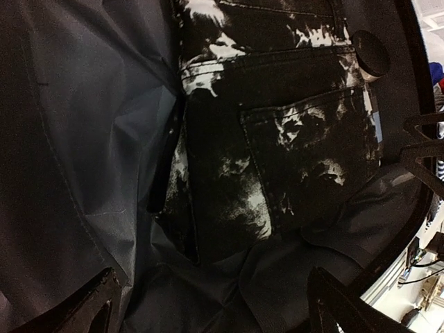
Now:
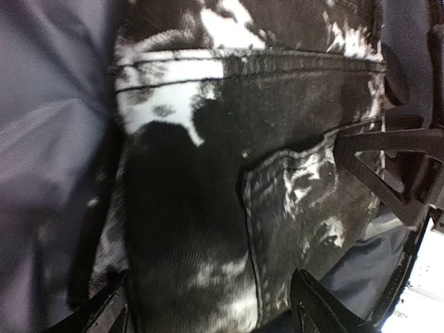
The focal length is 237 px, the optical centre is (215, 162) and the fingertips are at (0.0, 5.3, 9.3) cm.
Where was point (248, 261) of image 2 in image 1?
[251, 162]
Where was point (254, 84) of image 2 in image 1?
[241, 71]
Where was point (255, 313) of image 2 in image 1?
[267, 212]
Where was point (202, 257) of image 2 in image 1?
[223, 153]
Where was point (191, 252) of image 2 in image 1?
[217, 149]
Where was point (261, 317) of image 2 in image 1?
[272, 217]
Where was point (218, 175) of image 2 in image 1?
[226, 110]
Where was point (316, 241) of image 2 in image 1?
[315, 175]
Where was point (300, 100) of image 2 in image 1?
[278, 78]
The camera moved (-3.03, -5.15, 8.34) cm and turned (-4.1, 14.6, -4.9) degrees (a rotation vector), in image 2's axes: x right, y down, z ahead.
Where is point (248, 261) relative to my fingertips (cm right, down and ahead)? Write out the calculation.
Match in image 1: (251, 162)
Lens distortion: small
Without the rotation = (251, 162) rotated by (4.1, -14.6, 4.9) degrees = (191, 145)
Parallax in y = 145 − 261 = -116 px
Pixels from centre = 145 − 162 = -17 px
Depth = (focal length × move down − pixels from centre × move ahead) ÷ parallax = (237 × (-5.15) − (-17) × 8.34) ÷ (-116) = (-1220.55 − (-141.78)) ÷ (-116) = -1078.77 ÷ (-116) = 9.3 cm
Right of the camera ≈ 1.4 cm
Down from the camera ≈ 4.2 cm
From the fingertips = (right, down, depth) − fingertips = (1.4, 4.2, 9.3) − (0.0, 5.3, 9.3) = (1.4, -1.1, 0.0) cm
Between the fingers? yes
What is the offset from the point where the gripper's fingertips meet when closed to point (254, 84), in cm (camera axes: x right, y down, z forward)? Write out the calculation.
Match in image 1: (241, 71)
Lens distortion: small
Without the rotation = (241, 71) rotated by (4.1, -14.6, 4.9) degrees = (189, 51)
Parallax in x = 189 − 254 = -65 px
Pixels from centre = 189 − 215 = -26 px
Depth = (focal length × move right − pixels from centre × move ahead) ÷ parallax = (237 × (-3.03) − (-26) × 8.34) ÷ (-65) = (-718.11 − (-216.84)) ÷ (-65) = -501.27 ÷ (-65) = 7.7 cm
Right of the camera ≈ 1.4 cm
Down from the camera ≈ -2.7 cm
From the fingertips = (right, down, depth) − fingertips = (1.4, -2.7, 7.7) − (0.0, 5.3, 9.3) = (1.4, -8.0, -1.6) cm
Between the fingers? no
